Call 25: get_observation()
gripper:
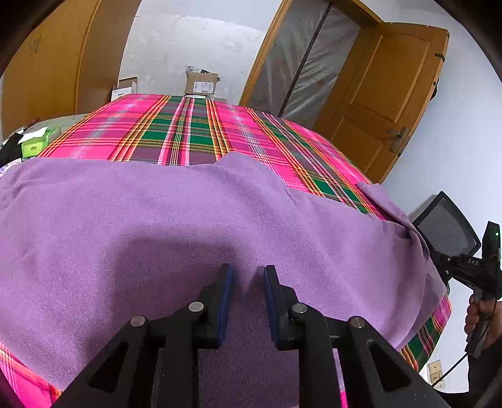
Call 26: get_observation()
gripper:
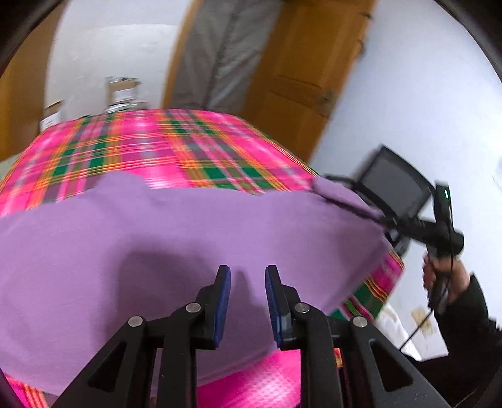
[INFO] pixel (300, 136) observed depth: 115 centimeters
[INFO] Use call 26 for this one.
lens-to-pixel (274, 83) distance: 128 centimeters
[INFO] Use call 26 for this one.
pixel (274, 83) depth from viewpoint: 127 centimeters
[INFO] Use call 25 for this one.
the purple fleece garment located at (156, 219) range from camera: 13 centimeters
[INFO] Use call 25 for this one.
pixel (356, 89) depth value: 113 centimeters
